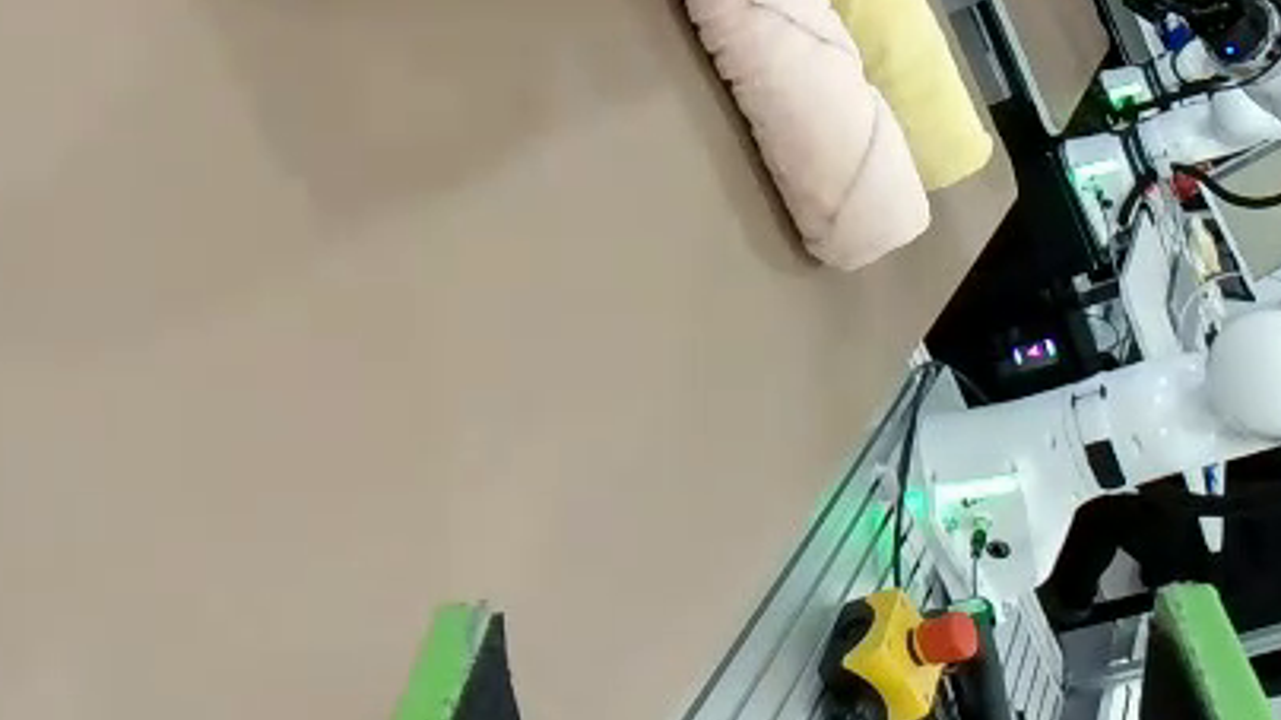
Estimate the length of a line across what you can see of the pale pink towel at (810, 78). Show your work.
Real span: about 7.3 cm
Edges: (742, 113), (859, 55)
Apparent span = sqrt((859 - 742)^2 + (113 - 55)^2) = 131 px
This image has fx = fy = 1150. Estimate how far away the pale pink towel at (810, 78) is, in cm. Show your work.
Depth = focal length * real span / apparent span = 1150 * 7.3 / 131 = 64.1 cm
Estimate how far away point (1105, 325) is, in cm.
222.0
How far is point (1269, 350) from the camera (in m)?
0.892
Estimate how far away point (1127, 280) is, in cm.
216.8
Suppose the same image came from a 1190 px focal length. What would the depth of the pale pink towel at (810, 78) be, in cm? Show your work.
Depth = focal length * real span / apparent span = 1190 * 7.3 / 131 = 66.3 cm
